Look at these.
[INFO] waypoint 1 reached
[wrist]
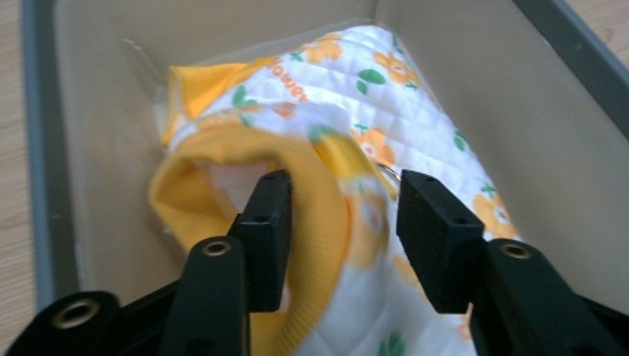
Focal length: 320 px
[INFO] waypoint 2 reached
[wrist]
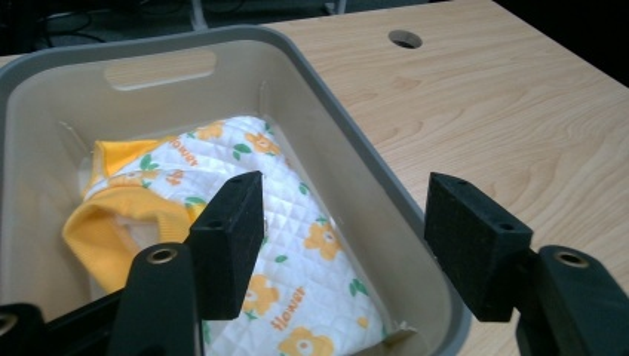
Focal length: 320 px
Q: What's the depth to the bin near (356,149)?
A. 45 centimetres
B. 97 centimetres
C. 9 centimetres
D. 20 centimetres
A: D.
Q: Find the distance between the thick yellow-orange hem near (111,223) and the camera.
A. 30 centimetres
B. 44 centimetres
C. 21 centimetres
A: C.
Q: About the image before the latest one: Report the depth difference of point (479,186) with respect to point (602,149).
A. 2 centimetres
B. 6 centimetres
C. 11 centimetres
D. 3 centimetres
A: D.
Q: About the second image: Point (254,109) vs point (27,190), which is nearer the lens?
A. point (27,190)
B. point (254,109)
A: A.
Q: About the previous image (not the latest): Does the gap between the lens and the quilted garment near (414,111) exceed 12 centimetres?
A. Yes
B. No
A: A.
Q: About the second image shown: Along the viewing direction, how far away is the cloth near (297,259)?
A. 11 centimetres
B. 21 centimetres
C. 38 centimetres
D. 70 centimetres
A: B.
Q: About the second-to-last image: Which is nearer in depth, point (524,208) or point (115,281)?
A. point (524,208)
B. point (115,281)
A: B.
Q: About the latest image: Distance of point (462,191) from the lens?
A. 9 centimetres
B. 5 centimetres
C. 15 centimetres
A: A.
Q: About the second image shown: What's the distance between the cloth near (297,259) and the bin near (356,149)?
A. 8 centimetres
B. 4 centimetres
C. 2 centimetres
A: A.
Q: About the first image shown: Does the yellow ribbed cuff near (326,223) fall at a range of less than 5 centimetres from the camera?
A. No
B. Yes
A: A.
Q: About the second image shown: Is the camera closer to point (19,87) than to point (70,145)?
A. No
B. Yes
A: B.
